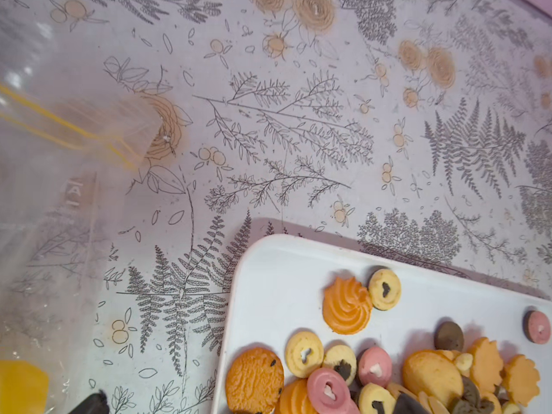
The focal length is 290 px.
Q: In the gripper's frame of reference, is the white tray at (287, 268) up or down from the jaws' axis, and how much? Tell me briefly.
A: The gripper should go 2.5 cm down.
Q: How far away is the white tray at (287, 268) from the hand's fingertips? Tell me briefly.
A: Around 12.3 cm, I'd say.
